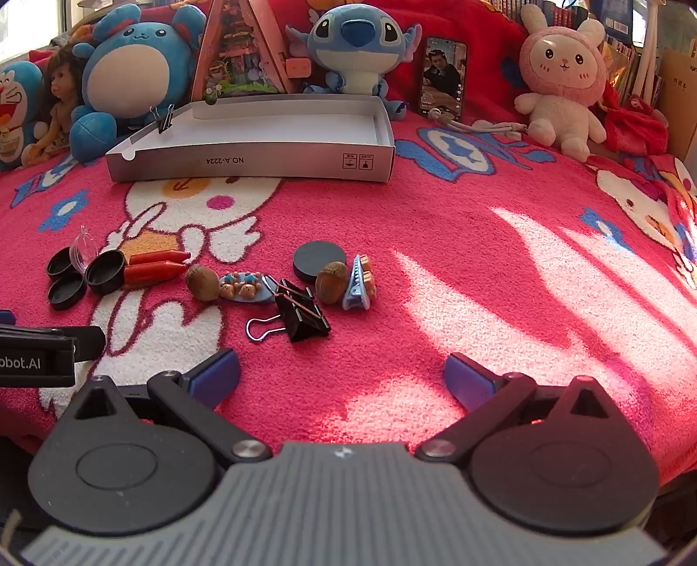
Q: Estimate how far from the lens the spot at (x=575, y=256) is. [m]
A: Roughly 0.225 m.
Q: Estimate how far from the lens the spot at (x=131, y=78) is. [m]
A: Roughly 0.350 m.
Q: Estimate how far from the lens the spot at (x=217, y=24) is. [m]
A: Roughly 0.355 m.
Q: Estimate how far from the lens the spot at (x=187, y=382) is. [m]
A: Roughly 0.094 m.
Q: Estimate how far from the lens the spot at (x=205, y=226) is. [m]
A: Roughly 0.229 m.
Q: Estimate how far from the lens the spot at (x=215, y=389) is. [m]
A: Roughly 0.114 m.
